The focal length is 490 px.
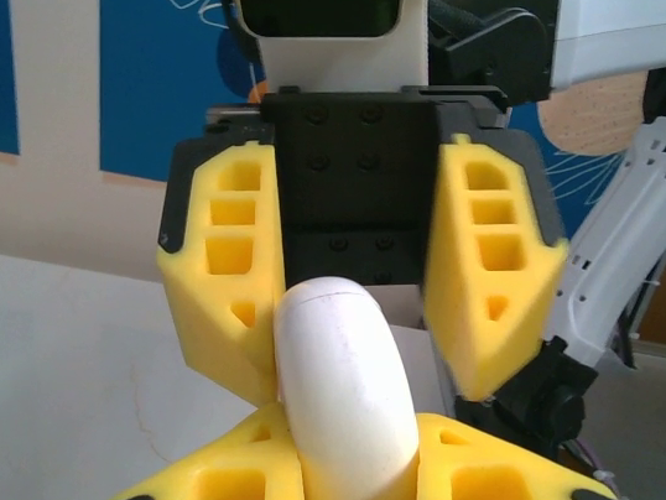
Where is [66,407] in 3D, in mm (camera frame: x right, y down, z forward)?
(-237, 140, 438)

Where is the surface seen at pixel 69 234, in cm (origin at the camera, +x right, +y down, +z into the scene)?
(-38.6, -2.3, 73.0)

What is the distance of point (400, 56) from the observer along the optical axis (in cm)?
15.5

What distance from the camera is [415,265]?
0.560ft

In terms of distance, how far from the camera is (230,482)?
2.70 inches

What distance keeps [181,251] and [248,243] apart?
1.4cm

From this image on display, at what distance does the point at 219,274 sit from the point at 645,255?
0.36 m

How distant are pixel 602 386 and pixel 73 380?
618 mm

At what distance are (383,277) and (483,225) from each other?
67mm

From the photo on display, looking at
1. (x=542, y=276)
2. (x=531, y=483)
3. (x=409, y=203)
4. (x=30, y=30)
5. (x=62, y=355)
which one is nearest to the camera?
(x=531, y=483)

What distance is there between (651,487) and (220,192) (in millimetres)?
542

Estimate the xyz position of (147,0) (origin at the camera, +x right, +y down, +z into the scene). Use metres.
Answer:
(-0.231, -0.312, 0.620)

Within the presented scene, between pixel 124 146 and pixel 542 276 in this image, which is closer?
pixel 542 276

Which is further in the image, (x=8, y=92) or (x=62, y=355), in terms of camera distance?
(x=8, y=92)

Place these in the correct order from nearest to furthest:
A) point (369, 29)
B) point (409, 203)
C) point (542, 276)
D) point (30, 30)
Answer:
point (542, 276) → point (369, 29) → point (409, 203) → point (30, 30)

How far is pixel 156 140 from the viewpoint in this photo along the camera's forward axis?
0.68 metres

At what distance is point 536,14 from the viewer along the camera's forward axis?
0.23 meters

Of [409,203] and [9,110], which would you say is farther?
[9,110]

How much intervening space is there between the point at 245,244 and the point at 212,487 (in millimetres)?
53

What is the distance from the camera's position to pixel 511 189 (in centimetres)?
11.7

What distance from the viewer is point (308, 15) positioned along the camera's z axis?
5.13 inches

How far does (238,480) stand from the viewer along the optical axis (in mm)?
68

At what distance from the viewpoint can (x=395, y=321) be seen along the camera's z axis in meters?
0.75
